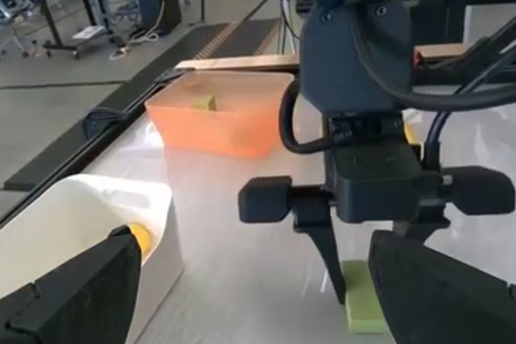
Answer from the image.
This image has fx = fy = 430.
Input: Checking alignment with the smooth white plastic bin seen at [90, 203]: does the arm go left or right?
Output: left
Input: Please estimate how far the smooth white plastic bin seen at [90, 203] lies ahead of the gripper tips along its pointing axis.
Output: about 31.1cm
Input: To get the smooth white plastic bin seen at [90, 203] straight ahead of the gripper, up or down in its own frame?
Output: down
